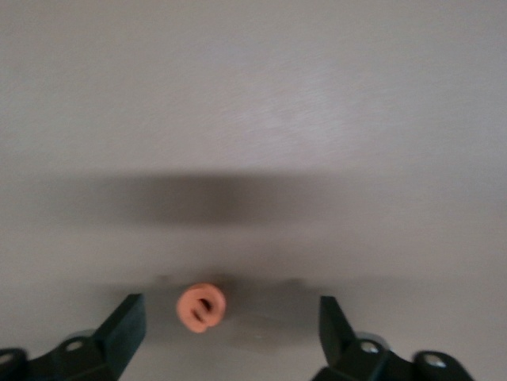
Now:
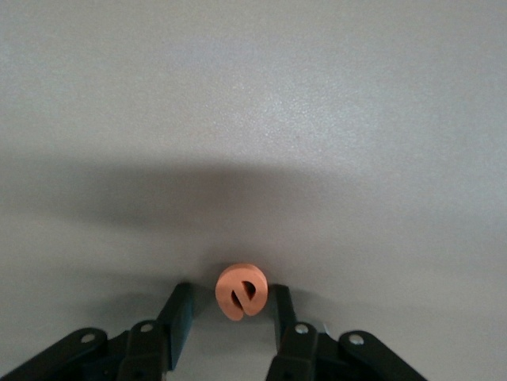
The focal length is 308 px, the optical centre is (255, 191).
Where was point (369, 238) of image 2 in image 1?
[300, 244]
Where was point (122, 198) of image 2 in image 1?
[89, 247]
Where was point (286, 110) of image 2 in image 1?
[207, 151]
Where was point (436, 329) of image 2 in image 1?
[375, 311]
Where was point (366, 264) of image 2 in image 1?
[302, 266]
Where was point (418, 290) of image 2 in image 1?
[352, 280]
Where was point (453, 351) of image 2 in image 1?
[394, 327]
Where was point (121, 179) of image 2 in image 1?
[85, 232]
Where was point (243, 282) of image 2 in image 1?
[200, 300]
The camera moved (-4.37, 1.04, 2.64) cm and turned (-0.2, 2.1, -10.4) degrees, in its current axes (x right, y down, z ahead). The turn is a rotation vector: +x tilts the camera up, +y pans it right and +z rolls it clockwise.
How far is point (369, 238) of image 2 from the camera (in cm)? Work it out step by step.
Match in image 1: (300, 244)
Lens distortion: small
Corrected for the turn = (300, 244) rotated by (0.2, -2.1, 10.4) degrees = (278, 249)
Shift in x = 278 - 369 = -91 px
Pixels from centre = 278 - 255 = 23 px
Depth = (focal length · move right - pixels from centre · move ahead) / shift = (308 · (-4.37) - 23 · 2.64) / (-91) = (-1345.96 - 60.72) / (-91) = -1406.68 / (-91) = 15.5 cm
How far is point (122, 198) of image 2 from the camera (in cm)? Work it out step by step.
Match in image 1: (89, 247)
Lens distortion: small
Corrected for the turn = (89, 247) rotated by (0.2, -2.1, 10.4) degrees = (67, 215)
Shift in x = 67 - 122 = -55 px
Pixels from centre = 67 - 255 = -188 px
Depth = (focal length · move right - pixels from centre · move ahead) / shift = (308 · (-4.37) - (-188) · 2.64) / (-55) = (-1345.96 - (-496.32)) / (-55) = -849.64 / (-55) = 15.4 cm
